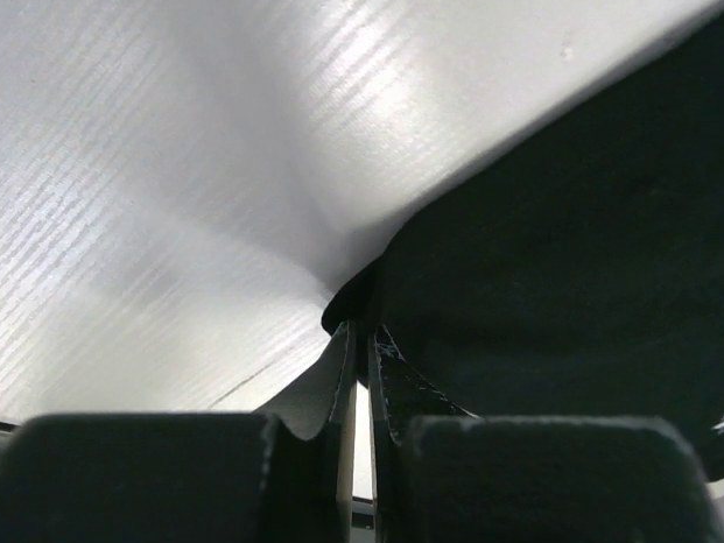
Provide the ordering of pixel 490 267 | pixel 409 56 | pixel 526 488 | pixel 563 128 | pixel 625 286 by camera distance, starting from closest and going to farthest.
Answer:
1. pixel 526 488
2. pixel 409 56
3. pixel 563 128
4. pixel 490 267
5. pixel 625 286

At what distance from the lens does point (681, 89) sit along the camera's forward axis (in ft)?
0.423

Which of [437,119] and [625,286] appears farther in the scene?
[625,286]

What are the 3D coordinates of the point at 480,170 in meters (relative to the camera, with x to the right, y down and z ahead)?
(0.035, -0.030, 0.136)

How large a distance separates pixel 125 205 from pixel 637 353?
240 millimetres

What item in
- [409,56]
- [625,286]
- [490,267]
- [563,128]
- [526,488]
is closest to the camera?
[526,488]

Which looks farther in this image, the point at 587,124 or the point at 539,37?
the point at 587,124

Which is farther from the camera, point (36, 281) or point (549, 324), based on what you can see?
point (549, 324)

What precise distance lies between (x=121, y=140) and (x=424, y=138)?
74 mm

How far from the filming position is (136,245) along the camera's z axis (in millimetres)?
125

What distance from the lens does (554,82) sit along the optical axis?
12.0 cm

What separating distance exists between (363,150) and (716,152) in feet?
0.394

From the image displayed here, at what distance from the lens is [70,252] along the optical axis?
0.401 ft

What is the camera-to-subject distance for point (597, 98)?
126 mm

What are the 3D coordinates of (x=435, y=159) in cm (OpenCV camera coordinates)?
(2.1, -3.1, 12.8)

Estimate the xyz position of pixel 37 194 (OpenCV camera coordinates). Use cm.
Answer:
(-7.7, -1.8, 10.9)

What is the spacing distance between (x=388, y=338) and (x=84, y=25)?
0.095m

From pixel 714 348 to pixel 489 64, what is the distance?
23.0cm

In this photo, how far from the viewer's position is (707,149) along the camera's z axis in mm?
147

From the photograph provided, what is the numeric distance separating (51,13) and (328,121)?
0.057 metres

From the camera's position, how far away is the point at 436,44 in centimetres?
10.5

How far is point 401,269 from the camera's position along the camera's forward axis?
0.511 feet

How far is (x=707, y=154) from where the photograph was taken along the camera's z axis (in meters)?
0.149
